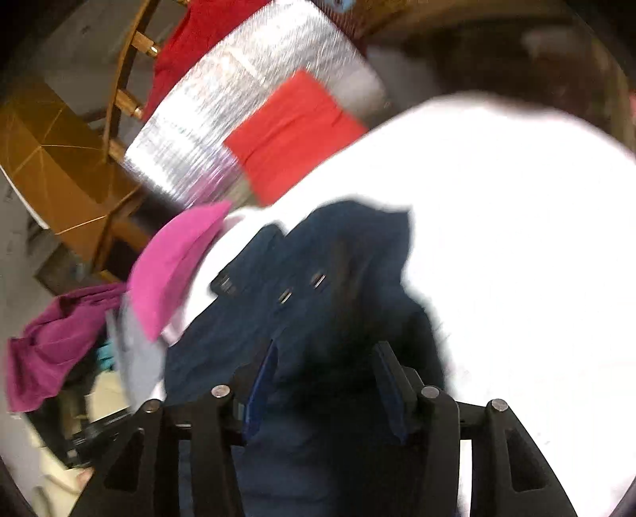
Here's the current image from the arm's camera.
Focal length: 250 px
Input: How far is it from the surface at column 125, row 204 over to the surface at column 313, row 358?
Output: ~105.4 centimetres
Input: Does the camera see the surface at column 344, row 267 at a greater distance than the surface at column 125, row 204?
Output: no
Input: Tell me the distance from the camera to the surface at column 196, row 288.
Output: Around 57.9 centimetres.
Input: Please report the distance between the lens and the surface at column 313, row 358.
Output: 19.1 centimetres or so.
